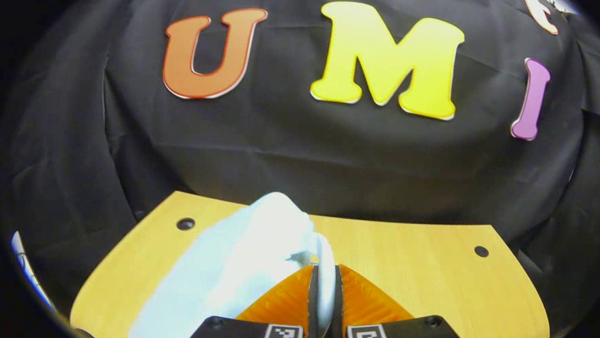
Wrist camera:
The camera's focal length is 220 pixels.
Q: Can you tell how far the surface at (x=301, y=319) is from the camera?
A: 7.1 cm
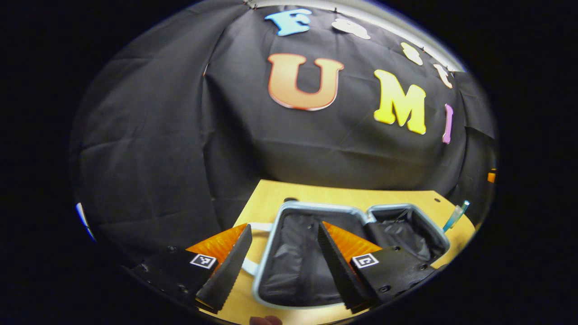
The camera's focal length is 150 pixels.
Q: Can you tell how far the surface at (x=378, y=237) is from the camera?
A: 21.7 cm
